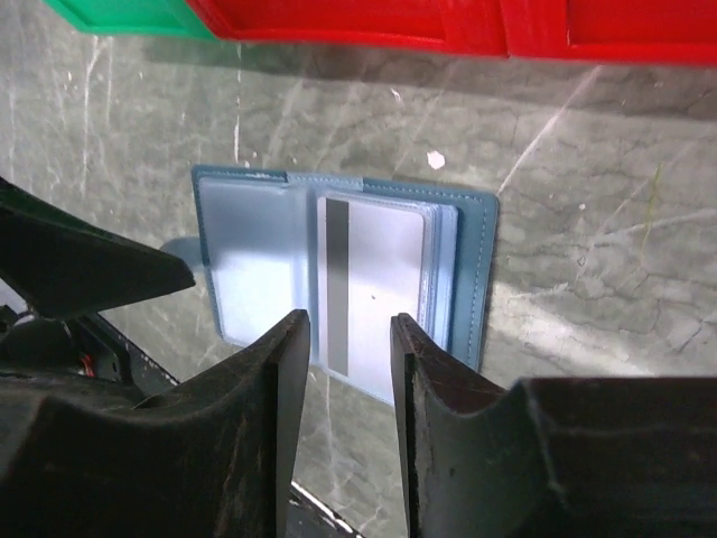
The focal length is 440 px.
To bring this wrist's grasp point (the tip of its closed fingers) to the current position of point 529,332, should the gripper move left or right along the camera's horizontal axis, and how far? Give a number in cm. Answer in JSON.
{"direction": "right", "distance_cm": 6.4}

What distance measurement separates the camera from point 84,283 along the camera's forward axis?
18.6cm

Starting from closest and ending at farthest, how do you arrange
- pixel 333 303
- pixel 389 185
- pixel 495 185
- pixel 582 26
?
pixel 582 26, pixel 495 185, pixel 389 185, pixel 333 303

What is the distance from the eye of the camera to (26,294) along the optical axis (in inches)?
7.19

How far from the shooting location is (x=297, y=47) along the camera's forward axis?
194 millimetres

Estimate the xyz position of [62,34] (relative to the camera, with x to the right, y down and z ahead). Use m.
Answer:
(-0.220, -0.167, 0.314)

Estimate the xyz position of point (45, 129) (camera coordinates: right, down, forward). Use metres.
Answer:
(-0.278, -0.118, 0.376)

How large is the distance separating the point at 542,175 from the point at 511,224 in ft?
0.066

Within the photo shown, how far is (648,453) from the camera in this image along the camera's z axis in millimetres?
30

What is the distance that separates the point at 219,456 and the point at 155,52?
0.873ft

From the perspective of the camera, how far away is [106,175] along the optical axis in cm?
33.2

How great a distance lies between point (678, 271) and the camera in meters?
0.132

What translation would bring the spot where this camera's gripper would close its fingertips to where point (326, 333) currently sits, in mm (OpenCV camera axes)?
(-17, 16, 65)

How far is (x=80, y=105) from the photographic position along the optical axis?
328 mm

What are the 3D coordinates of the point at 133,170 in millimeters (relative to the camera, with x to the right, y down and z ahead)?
(-163, -66, 306)

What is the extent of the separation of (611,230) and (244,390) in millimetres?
121

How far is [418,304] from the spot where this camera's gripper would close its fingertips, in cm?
3.7

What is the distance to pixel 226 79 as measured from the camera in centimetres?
22.6

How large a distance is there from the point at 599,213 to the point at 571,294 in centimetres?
2.9

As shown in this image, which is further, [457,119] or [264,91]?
[264,91]

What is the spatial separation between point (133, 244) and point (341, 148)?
9.8 cm

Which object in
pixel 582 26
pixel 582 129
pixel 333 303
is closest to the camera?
pixel 582 26

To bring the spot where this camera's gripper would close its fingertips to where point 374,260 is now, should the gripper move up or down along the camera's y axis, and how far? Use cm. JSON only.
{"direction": "up", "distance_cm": 1.9}

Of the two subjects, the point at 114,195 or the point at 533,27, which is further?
the point at 114,195

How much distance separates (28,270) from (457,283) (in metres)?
0.173

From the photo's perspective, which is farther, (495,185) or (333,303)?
(333,303)

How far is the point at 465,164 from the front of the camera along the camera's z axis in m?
0.163
